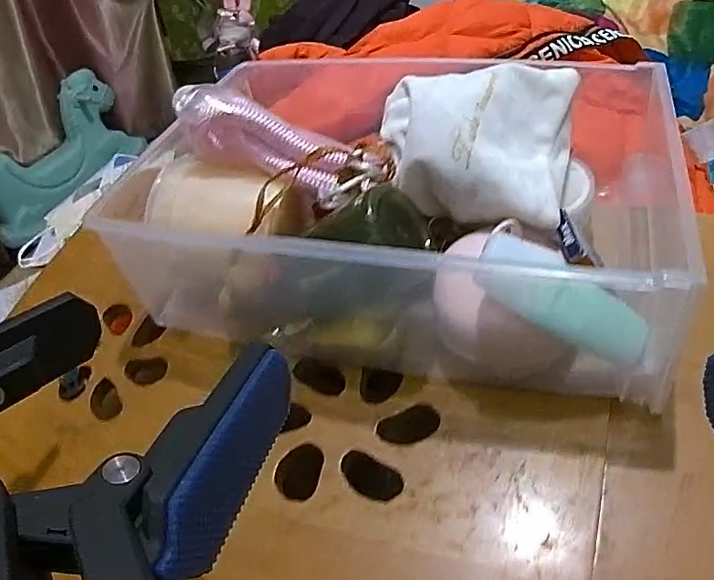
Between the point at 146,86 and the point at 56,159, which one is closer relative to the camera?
the point at 56,159

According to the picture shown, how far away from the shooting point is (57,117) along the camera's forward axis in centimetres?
173.4

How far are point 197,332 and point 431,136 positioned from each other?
0.484ft

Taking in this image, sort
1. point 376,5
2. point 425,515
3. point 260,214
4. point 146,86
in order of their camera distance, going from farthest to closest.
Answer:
point 146,86 → point 376,5 → point 260,214 → point 425,515

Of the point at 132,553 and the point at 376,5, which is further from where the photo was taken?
the point at 376,5

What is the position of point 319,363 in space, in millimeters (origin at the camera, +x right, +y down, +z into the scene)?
(-18, 33, 255)

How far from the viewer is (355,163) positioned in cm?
24.6

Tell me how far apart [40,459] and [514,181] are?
0.264 meters

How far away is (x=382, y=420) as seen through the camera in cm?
22.8

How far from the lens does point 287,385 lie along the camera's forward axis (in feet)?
0.380

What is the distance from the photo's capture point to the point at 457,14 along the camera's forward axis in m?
0.419

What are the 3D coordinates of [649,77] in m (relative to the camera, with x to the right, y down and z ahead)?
(0.143, -0.104, 0.237)

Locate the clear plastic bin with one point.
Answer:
(648, 289)

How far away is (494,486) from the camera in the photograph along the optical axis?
197mm

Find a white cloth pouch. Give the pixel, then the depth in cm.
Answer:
[486, 142], 22.7 cm

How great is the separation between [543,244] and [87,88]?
6.144ft

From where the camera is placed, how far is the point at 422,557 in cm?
18.4

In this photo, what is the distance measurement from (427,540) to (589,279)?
108 millimetres

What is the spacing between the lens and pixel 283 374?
0.115m
